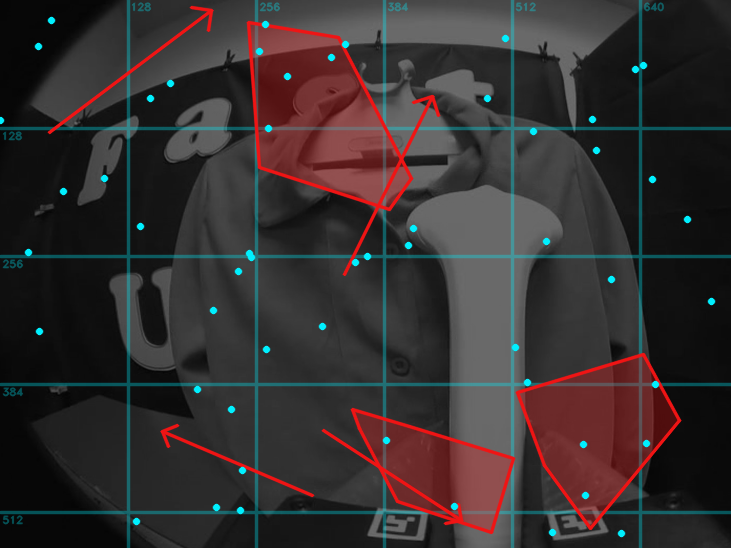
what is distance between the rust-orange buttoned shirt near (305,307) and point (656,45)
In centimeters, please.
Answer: approx. 98.5 centimetres
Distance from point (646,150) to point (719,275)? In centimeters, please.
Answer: approx. 40.6 centimetres
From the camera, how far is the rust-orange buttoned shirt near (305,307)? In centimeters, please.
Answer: approx. 27.7 centimetres
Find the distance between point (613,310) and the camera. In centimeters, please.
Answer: approx. 23.9 centimetres
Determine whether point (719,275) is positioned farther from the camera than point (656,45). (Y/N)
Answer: N
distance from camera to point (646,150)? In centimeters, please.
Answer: approx. 55.3 centimetres
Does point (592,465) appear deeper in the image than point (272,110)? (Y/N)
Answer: N
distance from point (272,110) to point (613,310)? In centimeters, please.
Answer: approx. 100.5 centimetres
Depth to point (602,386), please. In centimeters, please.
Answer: approx. 22.8 centimetres
